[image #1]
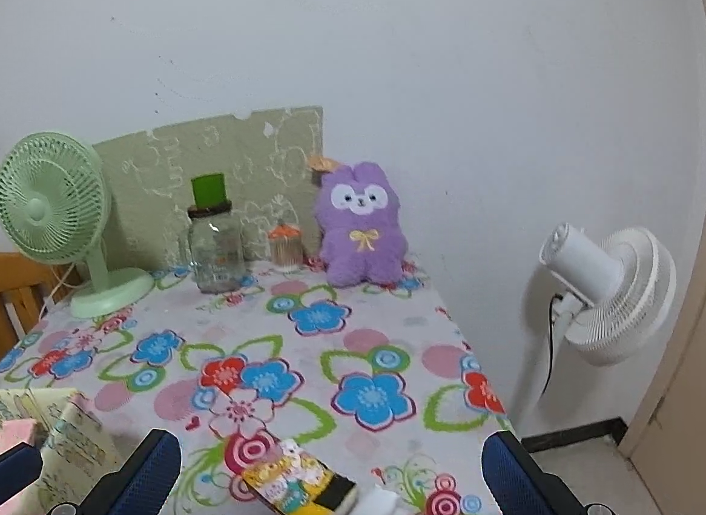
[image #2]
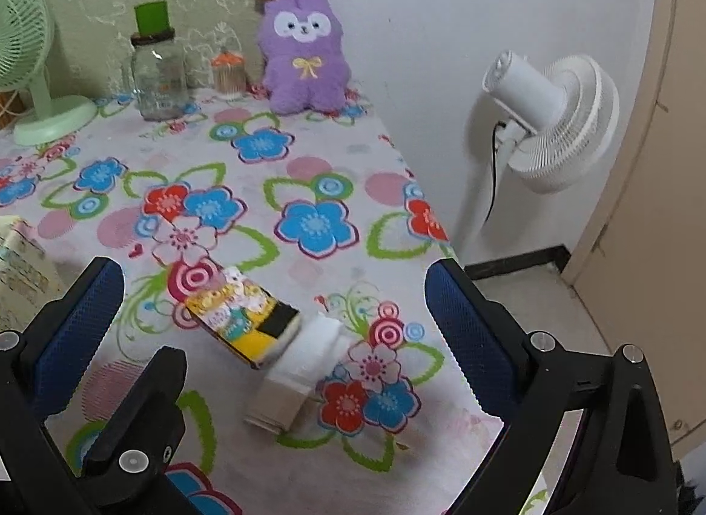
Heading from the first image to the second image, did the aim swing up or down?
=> Down
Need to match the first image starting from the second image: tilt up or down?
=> Up
